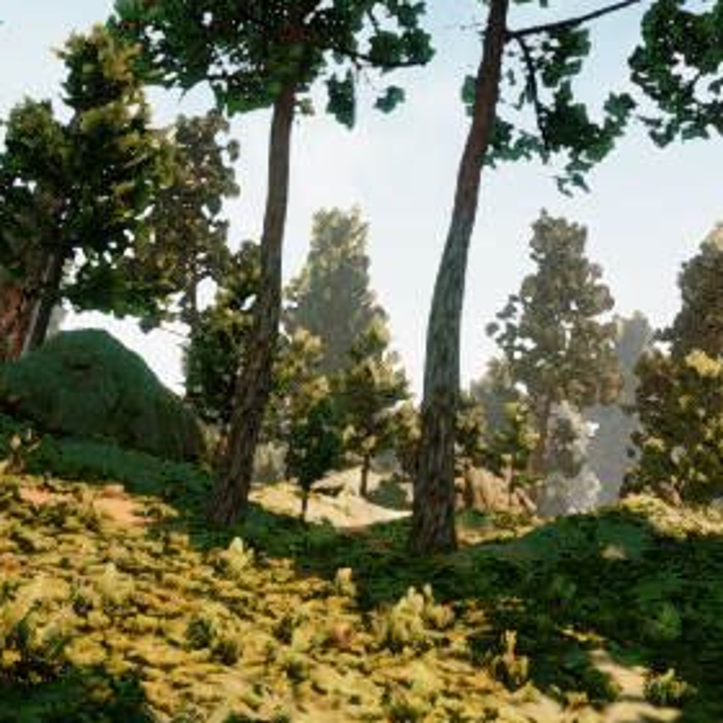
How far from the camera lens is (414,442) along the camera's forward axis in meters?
53.4

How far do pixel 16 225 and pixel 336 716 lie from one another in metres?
24.6

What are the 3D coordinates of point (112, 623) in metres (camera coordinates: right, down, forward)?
(-2.25, 2.40, 8.52)

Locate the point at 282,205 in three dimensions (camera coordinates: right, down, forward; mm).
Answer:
(-1644, -3544, 18495)

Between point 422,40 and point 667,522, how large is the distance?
13.8 meters

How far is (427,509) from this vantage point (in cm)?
1728

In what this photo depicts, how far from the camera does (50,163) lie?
27.5 meters

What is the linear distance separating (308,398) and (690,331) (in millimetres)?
28376

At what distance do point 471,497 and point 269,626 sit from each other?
43.5 metres

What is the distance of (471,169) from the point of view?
1929 cm

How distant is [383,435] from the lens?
161ft

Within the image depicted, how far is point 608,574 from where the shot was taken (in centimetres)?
1553

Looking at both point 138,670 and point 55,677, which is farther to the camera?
point 138,670

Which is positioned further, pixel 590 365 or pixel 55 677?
pixel 590 365

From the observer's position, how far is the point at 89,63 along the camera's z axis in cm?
2973

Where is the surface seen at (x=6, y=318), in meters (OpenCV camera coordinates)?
(-13.37, -1.89, 34.14)

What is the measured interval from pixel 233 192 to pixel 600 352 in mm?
35720

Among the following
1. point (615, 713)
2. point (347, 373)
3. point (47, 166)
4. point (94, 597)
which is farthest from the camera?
point (347, 373)

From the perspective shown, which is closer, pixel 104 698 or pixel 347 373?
pixel 104 698

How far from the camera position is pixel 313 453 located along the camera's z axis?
965 inches

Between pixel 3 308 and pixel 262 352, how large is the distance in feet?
66.0

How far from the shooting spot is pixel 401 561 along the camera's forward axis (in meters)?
13.8

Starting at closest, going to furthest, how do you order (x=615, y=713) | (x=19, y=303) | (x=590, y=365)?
1. (x=615, y=713)
2. (x=19, y=303)
3. (x=590, y=365)
